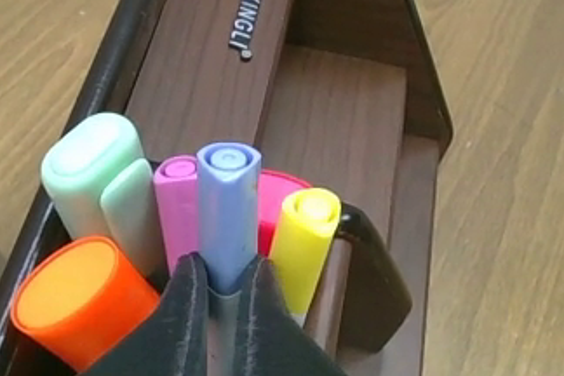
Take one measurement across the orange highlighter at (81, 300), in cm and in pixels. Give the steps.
Real size ≈ 2.5 cm
Edges: (35, 340), (129, 261)
Apparent size = √((129 − 35)² + (340 − 261)²) = 123 px
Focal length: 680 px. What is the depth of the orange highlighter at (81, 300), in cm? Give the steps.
Distance from the camera = focal length × real size ÷ apparent size = 680 × 2.5 ÷ 123 = 13.8 cm
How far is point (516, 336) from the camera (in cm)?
30.3
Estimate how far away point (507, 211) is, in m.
0.336
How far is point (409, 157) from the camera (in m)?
0.295
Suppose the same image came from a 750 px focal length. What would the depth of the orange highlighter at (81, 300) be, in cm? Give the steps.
Distance from the camera = focal length × real size ÷ apparent size = 750 × 2.5 ÷ 123 = 15.2 cm
